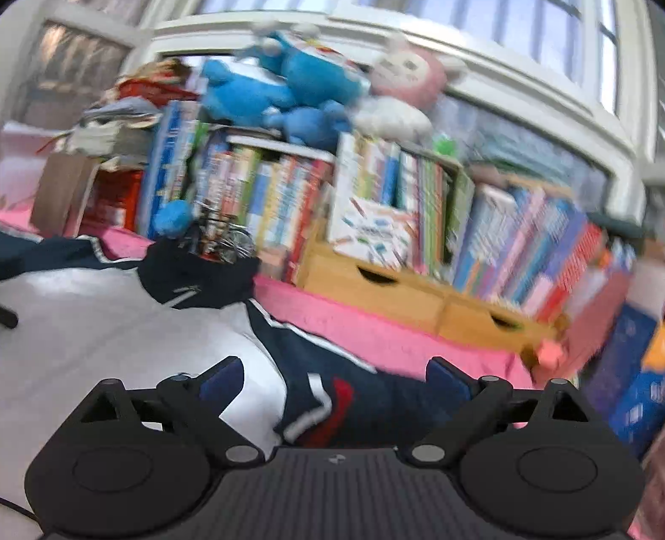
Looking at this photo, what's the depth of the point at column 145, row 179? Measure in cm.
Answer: roughly 53 cm
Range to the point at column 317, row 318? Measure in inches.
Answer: roughly 18 in
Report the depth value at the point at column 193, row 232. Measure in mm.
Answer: roughly 547 mm
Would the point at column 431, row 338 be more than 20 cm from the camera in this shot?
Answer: yes
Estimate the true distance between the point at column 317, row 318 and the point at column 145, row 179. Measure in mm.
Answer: roughly 428 mm
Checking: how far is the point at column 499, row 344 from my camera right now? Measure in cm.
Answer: roughly 47 cm
